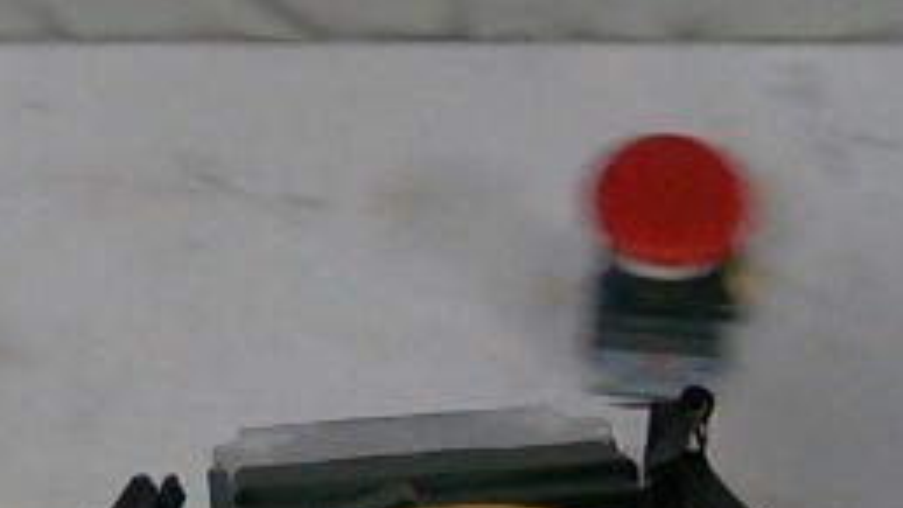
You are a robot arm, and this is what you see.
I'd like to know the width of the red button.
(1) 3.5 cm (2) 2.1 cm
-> 1
